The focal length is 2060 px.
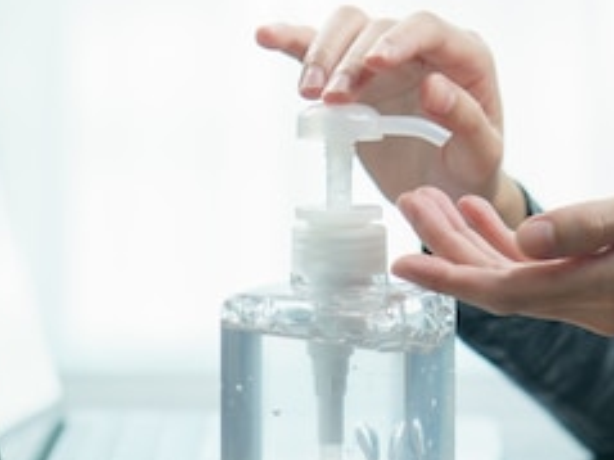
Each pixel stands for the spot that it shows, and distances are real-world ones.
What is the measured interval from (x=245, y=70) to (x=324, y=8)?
15 centimetres

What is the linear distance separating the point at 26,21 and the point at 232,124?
0.33 metres

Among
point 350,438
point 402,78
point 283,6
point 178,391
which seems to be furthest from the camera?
point 283,6

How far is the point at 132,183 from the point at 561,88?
2.10 ft

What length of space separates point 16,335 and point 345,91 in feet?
1.05

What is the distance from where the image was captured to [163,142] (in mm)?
2992

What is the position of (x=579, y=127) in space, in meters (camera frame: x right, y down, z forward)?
(0.39, -0.15, 2.97)

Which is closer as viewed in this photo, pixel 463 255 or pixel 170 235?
pixel 463 255

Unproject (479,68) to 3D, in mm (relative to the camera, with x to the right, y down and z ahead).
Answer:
(85, -80, 1011)

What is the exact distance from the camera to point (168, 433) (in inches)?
45.1

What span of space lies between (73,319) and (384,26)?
214 cm

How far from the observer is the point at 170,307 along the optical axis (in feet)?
9.99

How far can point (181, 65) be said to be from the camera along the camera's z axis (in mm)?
2977

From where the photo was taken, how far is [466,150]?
1007 millimetres

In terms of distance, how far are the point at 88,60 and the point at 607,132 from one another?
760 millimetres

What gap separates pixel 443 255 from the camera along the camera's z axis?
838 mm

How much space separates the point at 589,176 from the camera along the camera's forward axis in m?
2.97

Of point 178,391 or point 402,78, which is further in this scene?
point 178,391

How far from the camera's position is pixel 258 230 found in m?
3.01

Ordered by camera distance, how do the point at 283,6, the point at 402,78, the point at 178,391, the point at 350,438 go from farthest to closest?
1. the point at 283,6
2. the point at 178,391
3. the point at 402,78
4. the point at 350,438

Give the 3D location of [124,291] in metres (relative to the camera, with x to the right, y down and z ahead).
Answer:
(-0.27, 0.09, 3.04)

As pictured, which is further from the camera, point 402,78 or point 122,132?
point 122,132

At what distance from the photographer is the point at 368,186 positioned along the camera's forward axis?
3.46 feet
